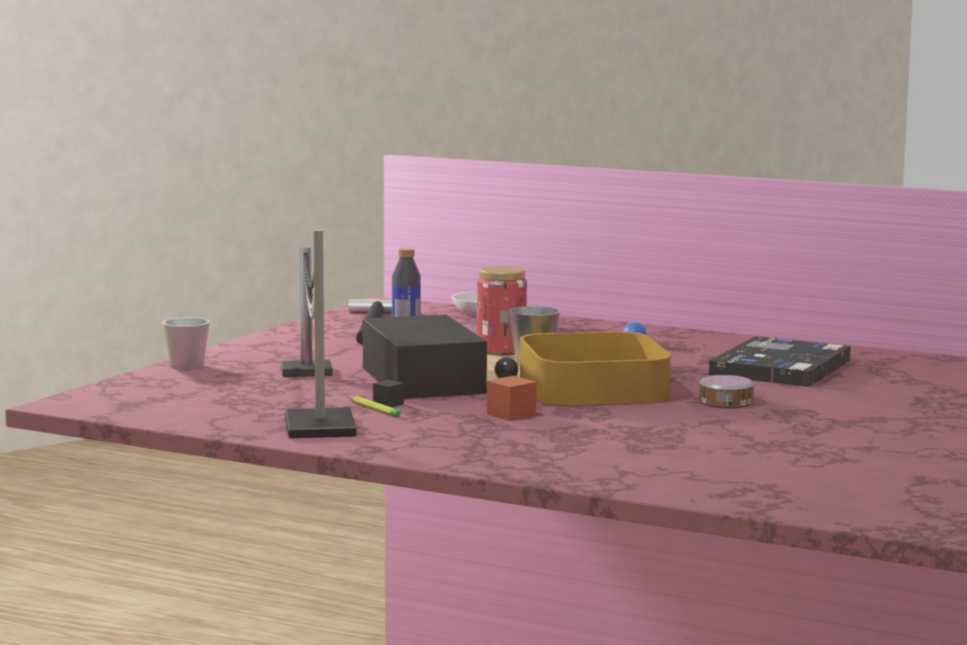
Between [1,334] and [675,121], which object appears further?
[675,121]

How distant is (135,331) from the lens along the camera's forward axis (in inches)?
231.45

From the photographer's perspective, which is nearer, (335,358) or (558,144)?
(335,358)

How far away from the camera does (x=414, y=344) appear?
2922mm

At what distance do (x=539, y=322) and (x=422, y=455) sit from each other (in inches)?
23.12

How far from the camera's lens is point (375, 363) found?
3.049 metres

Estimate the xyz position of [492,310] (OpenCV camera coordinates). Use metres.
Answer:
(0.015, -0.021, 3.229)

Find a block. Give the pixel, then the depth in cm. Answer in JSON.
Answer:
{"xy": [511, 398], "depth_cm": 279.5}

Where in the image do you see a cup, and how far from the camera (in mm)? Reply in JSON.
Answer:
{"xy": [186, 342], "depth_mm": 3109}

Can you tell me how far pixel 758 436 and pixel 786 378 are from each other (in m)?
0.354

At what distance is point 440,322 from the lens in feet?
10.164

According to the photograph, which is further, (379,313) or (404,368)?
(379,313)

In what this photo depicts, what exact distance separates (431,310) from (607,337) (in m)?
0.635

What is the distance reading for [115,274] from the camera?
5805mm

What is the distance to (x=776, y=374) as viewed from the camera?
3057mm

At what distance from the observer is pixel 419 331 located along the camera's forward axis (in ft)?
9.915

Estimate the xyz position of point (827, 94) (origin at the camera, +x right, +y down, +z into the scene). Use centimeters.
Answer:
(141.0, -93.3, 771.6)

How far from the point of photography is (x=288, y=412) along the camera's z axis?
2777 millimetres

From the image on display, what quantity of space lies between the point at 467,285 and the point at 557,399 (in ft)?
2.998
